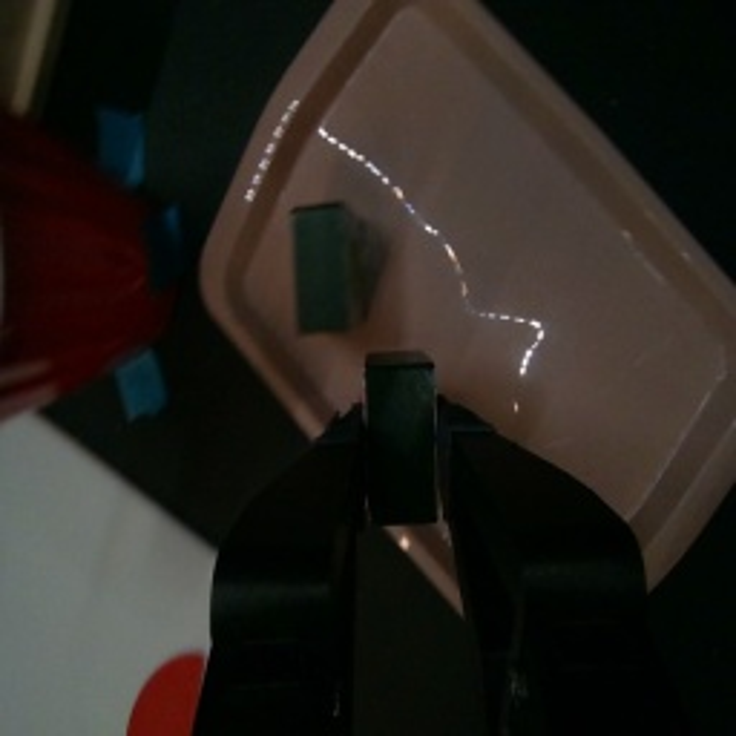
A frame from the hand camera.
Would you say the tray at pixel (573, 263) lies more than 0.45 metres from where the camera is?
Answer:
nope
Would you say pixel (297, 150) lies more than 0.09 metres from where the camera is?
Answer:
yep
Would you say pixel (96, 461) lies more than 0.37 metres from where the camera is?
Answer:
nope
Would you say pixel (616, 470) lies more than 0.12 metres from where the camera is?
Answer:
yep
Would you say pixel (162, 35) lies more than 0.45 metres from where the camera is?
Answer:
nope
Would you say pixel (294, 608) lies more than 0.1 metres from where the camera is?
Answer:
nope
